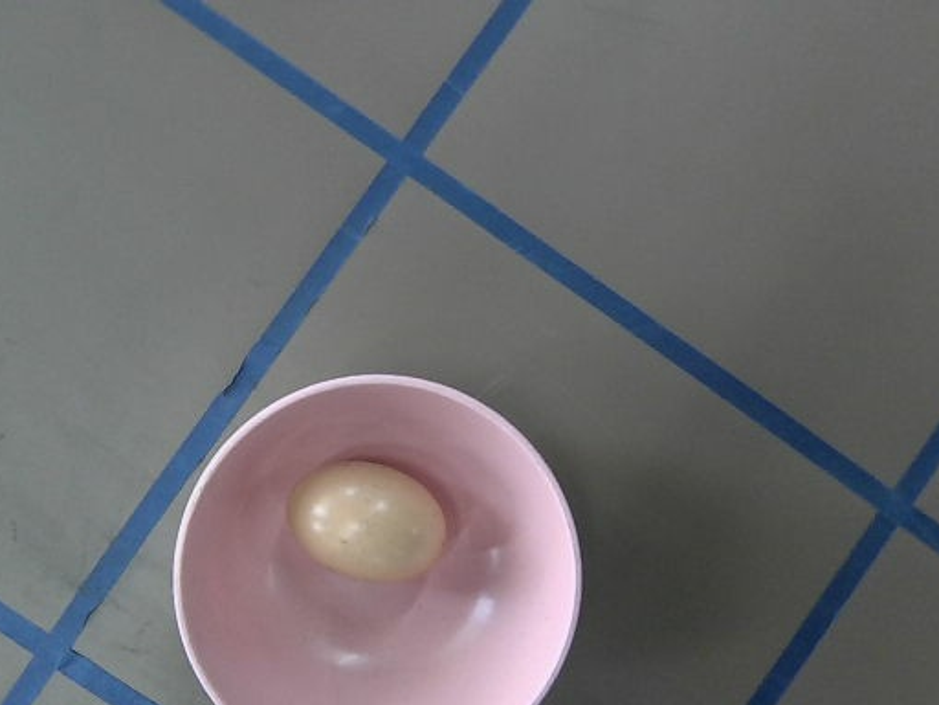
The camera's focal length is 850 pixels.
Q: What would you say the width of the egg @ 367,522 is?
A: 5.9 cm
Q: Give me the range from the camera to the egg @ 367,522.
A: 31.0 cm
